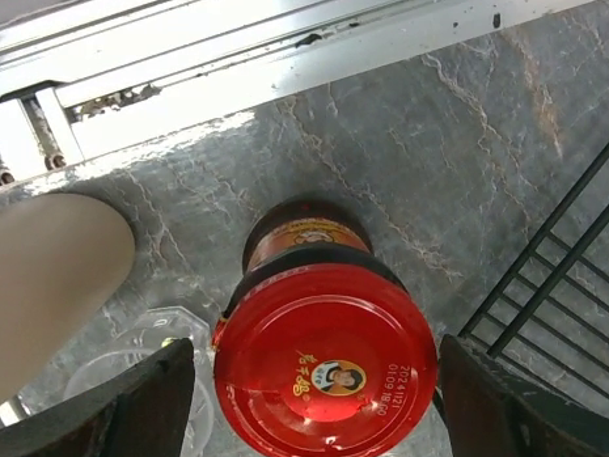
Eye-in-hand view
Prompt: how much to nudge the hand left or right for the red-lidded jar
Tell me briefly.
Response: Roughly 3 millimeters right.

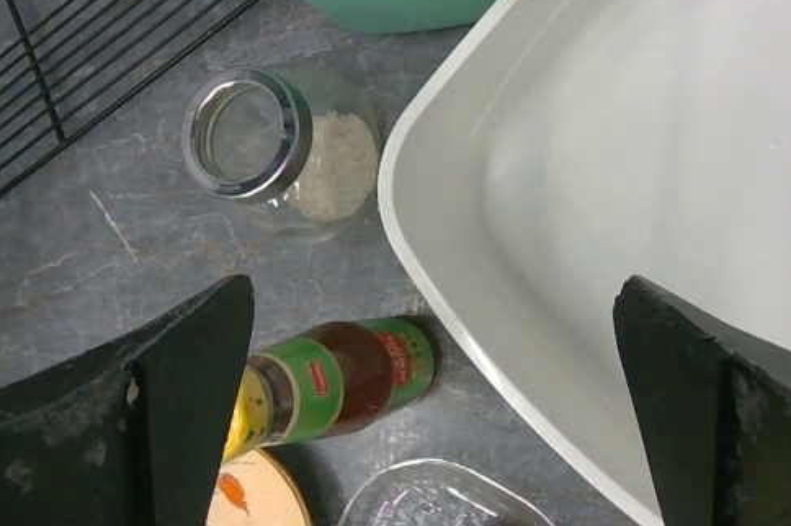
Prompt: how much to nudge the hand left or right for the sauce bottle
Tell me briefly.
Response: Roughly 41 millimeters left.

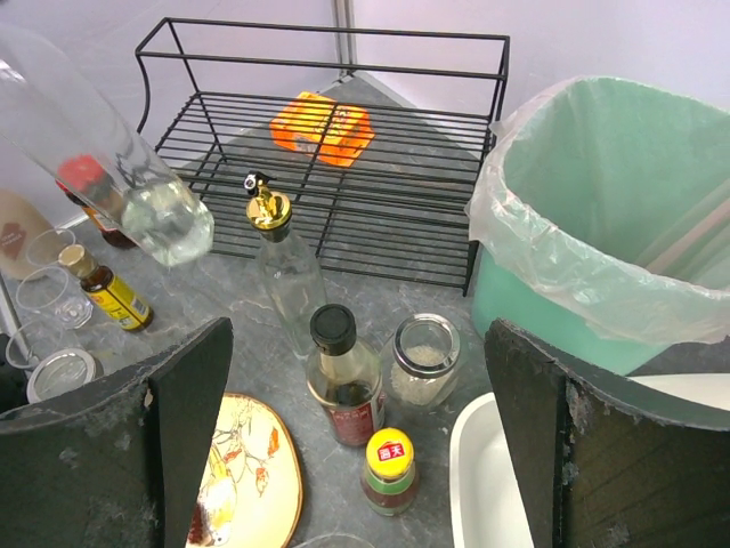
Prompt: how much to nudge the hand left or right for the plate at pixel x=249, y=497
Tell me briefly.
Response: Roughly 117 millimeters left.

